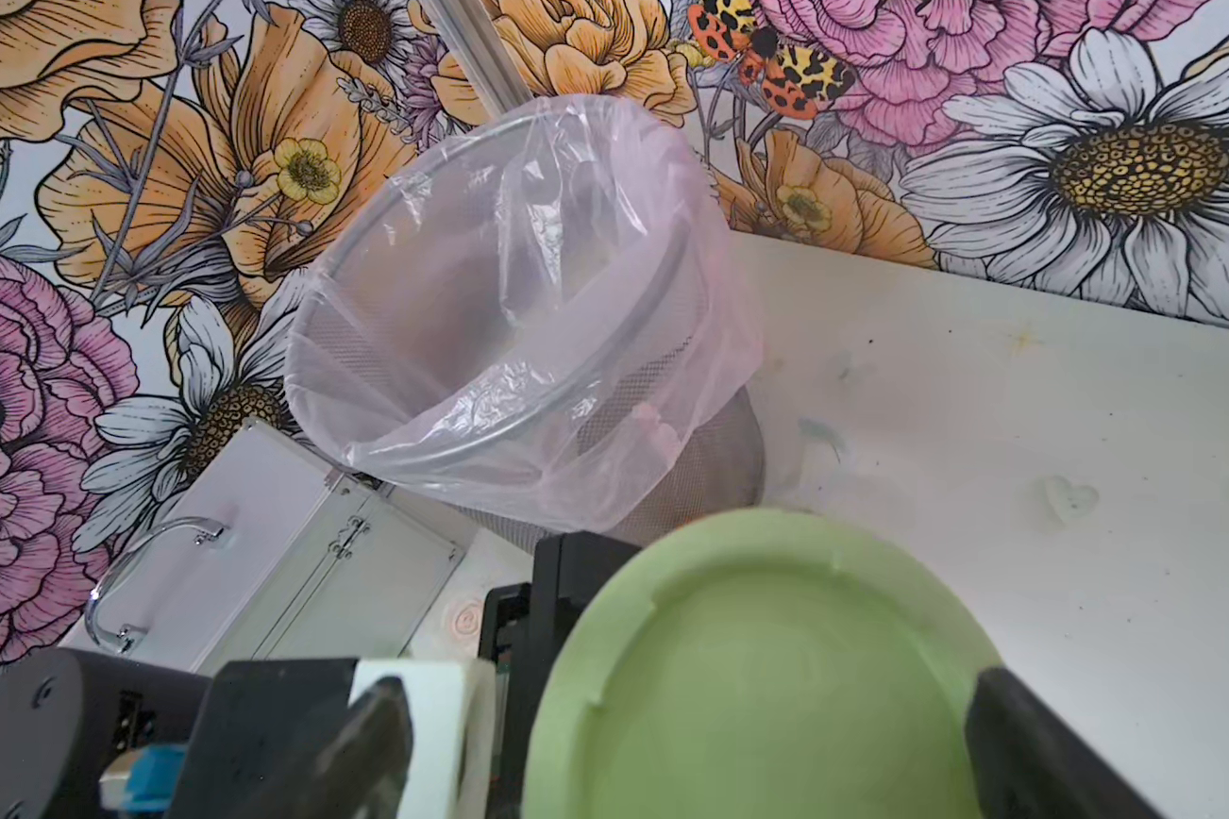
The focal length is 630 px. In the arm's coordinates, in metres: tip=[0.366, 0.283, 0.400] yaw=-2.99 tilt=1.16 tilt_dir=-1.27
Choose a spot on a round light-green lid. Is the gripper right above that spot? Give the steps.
Round light-green lid: pixel (766, 703)
Going straight down, the gripper lands at: (713, 713)
Offset right in the image ≈ 0.007 m
Offset up in the image ≈ 0.002 m
Image right, in the arm's axes = (cos(yaw), sin(yaw)) = (cos(-2.99), sin(-2.99)) = (-0.989, -0.151)
Image up, in the arm's axes = (-sin(yaw), cos(yaw)) = (0.151, -0.989)
Move = offset right × image right + offset up × image up = 0.007 × (-0.989, -0.151) + 0.002 × (0.151, -0.989) = (-0.007, -0.003) m
Target = tip + move = (0.366, 0.283) + (-0.007, -0.003) = (0.359, 0.280) m
Distance to move = √((-0.007)² + (-0.003)²) = 0.008 m
Lined up (within 0.02 m)? 0.008 < 0.02, so yes
